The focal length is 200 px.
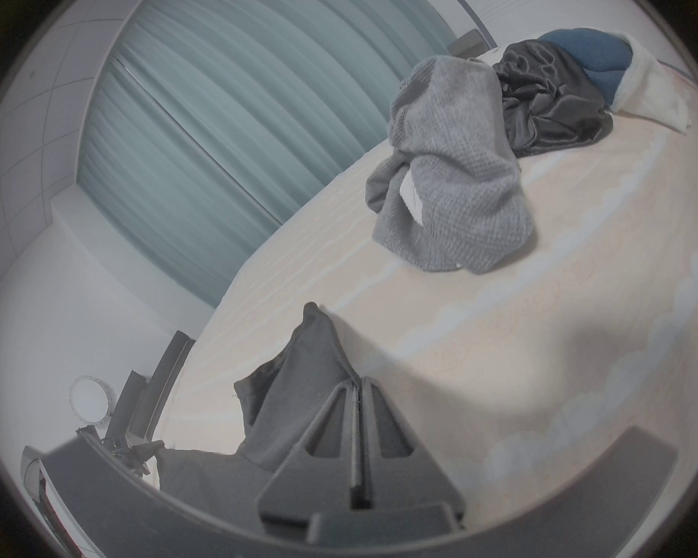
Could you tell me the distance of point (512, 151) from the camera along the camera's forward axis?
0.446 ft

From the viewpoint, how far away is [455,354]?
95 mm

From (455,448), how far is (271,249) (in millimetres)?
834

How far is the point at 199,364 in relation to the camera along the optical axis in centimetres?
50.1

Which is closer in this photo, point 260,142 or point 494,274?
point 494,274

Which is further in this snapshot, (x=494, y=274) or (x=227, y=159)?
(x=227, y=159)

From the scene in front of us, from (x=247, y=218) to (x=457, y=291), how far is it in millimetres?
1597

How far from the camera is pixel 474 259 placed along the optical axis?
0.348 feet

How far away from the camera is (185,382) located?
511 mm

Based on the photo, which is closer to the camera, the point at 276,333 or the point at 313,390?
the point at 313,390

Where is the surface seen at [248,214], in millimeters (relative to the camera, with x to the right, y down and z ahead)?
(-764, -485, 1370)

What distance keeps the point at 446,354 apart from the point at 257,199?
1.52 m

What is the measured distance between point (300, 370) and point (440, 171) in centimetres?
18.6

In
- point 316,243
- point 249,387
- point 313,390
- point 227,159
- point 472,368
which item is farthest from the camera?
point 227,159

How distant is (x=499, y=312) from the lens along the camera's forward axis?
0.09m

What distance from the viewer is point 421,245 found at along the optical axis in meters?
0.15

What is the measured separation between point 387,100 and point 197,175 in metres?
1.41

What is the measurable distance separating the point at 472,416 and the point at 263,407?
0.532 ft

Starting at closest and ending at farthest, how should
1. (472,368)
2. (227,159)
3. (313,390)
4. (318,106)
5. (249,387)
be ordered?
(472,368) → (313,390) → (249,387) → (318,106) → (227,159)

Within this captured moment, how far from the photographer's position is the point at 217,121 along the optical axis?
930mm

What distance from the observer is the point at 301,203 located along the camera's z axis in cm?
129.7

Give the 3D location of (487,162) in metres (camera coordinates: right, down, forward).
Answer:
(0.079, -0.067, 0.088)

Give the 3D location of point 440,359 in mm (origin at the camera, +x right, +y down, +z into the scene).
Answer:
(51, 45, 100)
